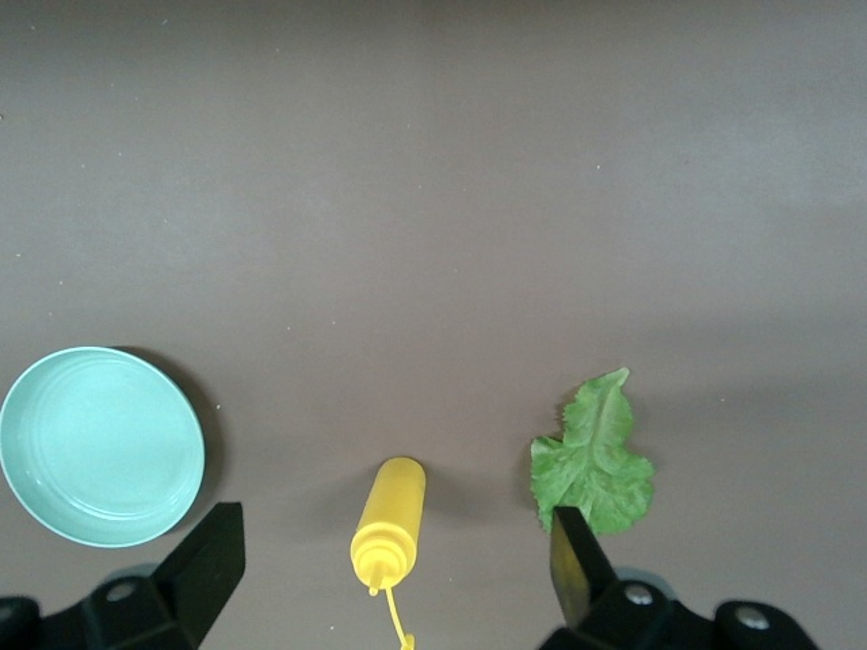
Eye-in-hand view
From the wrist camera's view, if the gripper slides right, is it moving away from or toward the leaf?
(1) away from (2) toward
2
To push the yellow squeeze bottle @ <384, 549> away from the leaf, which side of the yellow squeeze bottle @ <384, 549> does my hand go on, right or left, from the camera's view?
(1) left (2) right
2
